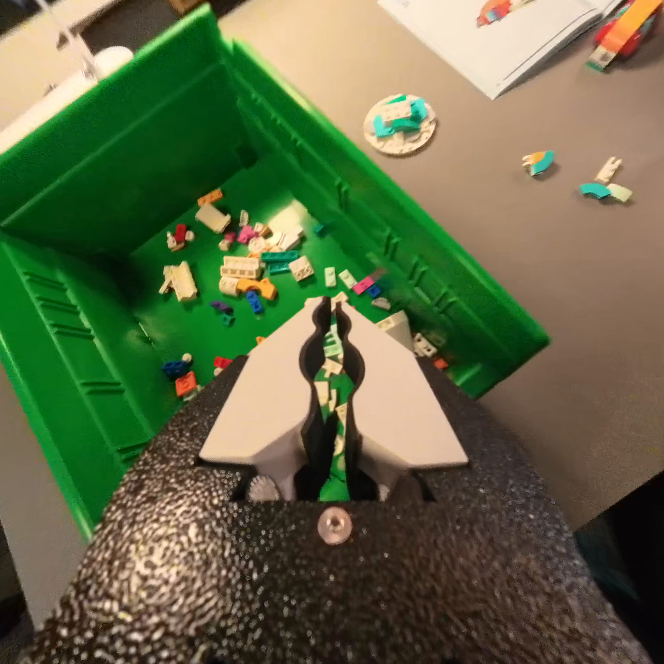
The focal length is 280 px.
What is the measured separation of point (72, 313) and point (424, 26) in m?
0.41

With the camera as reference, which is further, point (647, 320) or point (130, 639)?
point (647, 320)

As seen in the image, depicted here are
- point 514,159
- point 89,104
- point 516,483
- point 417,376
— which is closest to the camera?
point 516,483

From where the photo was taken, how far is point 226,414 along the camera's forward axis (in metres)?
0.07

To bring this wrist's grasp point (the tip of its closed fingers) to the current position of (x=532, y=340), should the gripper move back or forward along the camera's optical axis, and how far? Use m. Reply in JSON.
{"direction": "back", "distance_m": 0.030}

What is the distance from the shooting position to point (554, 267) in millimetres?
222

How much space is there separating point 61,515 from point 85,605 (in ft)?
0.92

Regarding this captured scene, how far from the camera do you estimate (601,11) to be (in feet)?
0.81

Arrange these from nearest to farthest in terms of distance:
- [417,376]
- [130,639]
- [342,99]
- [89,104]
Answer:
1. [130,639]
2. [417,376]
3. [89,104]
4. [342,99]

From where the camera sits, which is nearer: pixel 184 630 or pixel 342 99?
pixel 184 630

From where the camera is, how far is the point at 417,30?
0.28 metres

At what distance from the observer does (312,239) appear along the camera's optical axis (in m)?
0.25

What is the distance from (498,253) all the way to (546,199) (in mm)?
63

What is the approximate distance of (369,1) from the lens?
29.4 cm

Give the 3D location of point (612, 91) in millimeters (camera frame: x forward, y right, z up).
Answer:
(243, 245, 210)

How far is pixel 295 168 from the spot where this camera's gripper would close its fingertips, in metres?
0.13

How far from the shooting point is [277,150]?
8.59 inches

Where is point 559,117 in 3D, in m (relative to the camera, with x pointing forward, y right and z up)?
(0.245, 0.199, 0.188)

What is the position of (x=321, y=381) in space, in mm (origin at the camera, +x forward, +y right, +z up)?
(219, -9, -39)

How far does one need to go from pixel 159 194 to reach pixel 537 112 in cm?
34.3

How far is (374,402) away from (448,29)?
1.249 feet

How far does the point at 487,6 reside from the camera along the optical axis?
26.3 centimetres

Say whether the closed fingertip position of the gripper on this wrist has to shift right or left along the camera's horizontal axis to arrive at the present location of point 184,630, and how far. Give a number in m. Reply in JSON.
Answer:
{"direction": "left", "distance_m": 0.021}

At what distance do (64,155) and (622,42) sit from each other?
0.45 meters

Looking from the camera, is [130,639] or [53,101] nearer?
[130,639]

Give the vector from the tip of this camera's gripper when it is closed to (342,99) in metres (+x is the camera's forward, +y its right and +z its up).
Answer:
(0.122, 0.010, 0.214)

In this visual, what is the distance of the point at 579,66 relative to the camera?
252 mm
